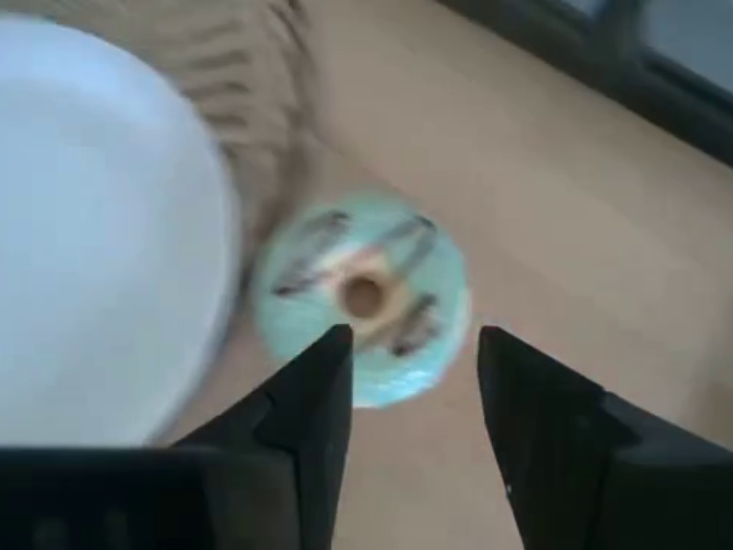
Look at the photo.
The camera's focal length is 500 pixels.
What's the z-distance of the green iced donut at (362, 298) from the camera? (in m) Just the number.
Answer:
0.184
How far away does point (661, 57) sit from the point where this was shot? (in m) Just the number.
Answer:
0.225
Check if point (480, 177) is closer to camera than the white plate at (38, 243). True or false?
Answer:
False
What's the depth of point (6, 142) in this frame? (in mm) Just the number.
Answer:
203
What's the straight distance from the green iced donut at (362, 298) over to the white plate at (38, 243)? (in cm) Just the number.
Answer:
13.0
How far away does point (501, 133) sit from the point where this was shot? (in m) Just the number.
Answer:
0.233
